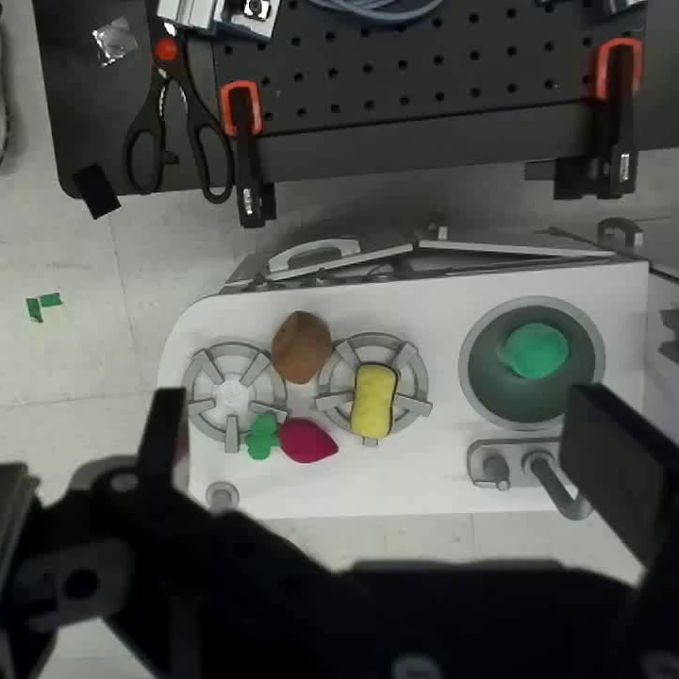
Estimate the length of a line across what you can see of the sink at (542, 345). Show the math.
Actual size ~ 16.3 cm
Opposite edges: (478, 412), (579, 309)
Size in the image = sqrt((579 - 478)**2 + (412 - 309)**2) = 144 px
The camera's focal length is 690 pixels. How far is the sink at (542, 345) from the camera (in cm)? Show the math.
Depth = focal length * actual size / size in the image = 690 * 16.3 / 144 = 78.1 cm
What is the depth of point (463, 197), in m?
1.21
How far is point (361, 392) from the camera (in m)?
0.78
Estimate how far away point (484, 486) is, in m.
0.84
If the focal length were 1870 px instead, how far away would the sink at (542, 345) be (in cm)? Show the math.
Depth = focal length * actual size / size in the image = 1870 * 16.3 / 144 = 211.7 cm
